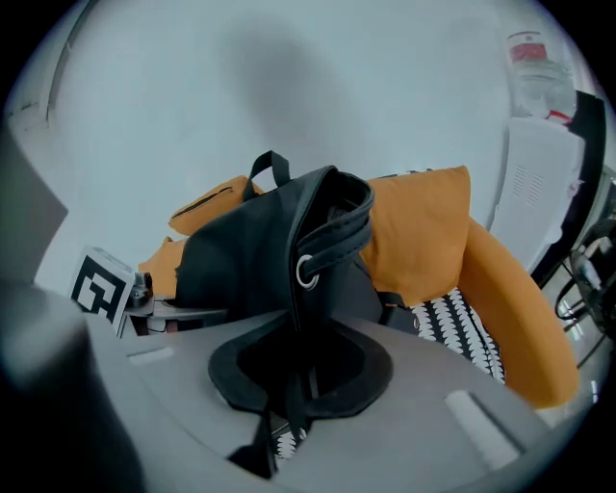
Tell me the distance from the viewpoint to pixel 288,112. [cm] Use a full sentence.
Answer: In camera coordinates, pixel 288,112 has a depth of 31.1 cm.
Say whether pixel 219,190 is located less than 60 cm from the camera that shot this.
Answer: yep
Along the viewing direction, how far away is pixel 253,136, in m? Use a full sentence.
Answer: Along the camera's viewing axis, pixel 253,136 is 0.350 m out.
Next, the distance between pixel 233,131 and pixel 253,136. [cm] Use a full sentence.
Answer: The distance of pixel 233,131 from pixel 253,136 is about 6.6 cm.
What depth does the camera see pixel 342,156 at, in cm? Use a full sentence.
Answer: The camera is separated from pixel 342,156 by 38.2 cm.
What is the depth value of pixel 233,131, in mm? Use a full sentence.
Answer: The z-distance from the camera to pixel 233,131 is 337 mm.
